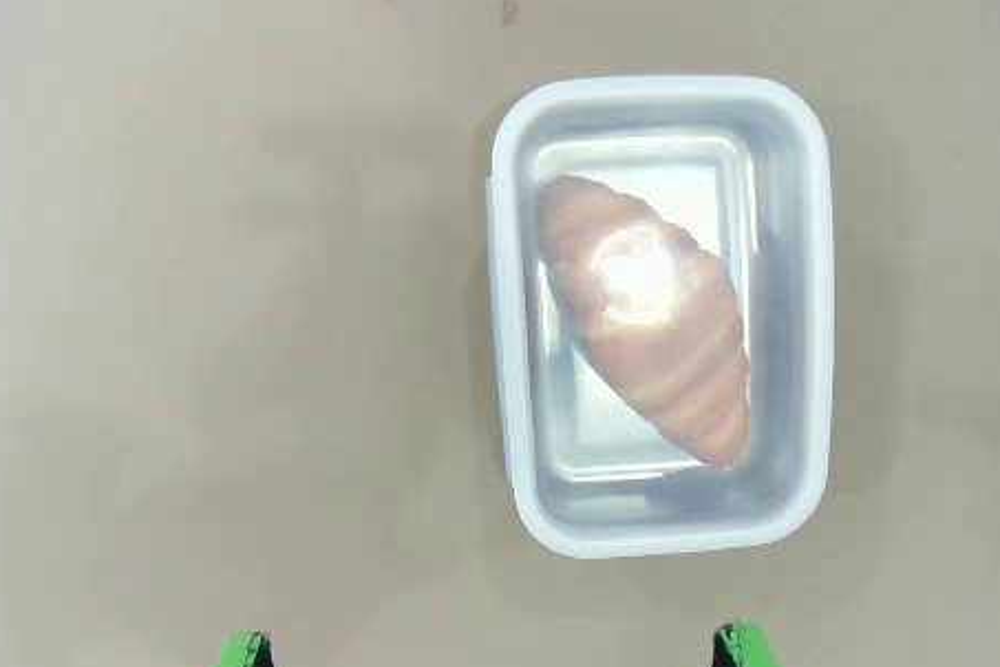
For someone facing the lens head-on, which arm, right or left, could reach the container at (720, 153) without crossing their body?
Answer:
left
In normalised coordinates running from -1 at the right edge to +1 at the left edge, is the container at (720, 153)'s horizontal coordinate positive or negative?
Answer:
negative
